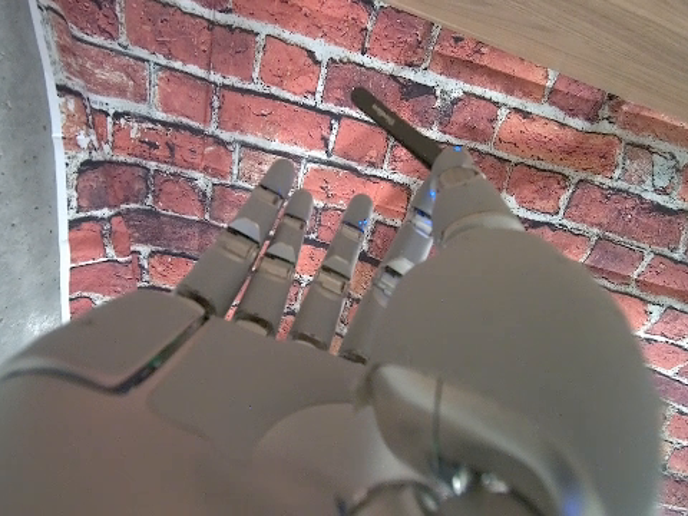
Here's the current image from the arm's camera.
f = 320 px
Of the surface at (0, 39) and the surface at (204, 35), the shallower in depth is the surface at (0, 39).
The estimated depth of the surface at (195, 88) from the camera is forty-seven centimetres.
From the lens, the surface at (43, 280) is about forty-nine centimetres away.
